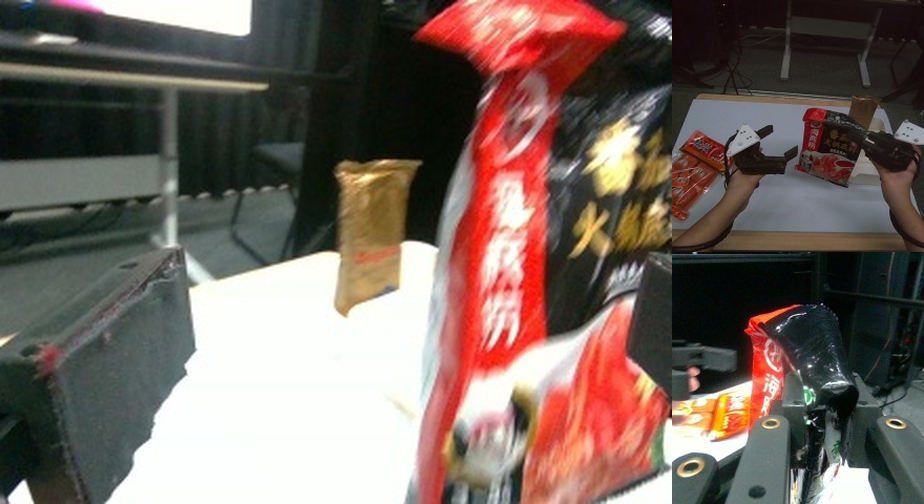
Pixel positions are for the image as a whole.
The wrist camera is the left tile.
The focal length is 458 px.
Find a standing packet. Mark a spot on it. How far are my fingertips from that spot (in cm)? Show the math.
Where the fingertips would meet: pixel (406, 282), depth ≈ 11.4 cm
Standing packet: pixel (375, 234), depth ≈ 43.2 cm
Forward = object depth - fingertip depth = 43.2 - 11.4 = 31.8 cm
Right of the fingertips ≈ -0.3 cm
Down from the fingertips ≈ -2.5 cm
Distance = √(forward² + right² + down²) = √(31.8² + (-0.3)² + (-2.5)²) = 31.9 cm
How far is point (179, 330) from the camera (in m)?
0.088
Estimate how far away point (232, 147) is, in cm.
242.1
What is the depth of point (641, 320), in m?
0.092
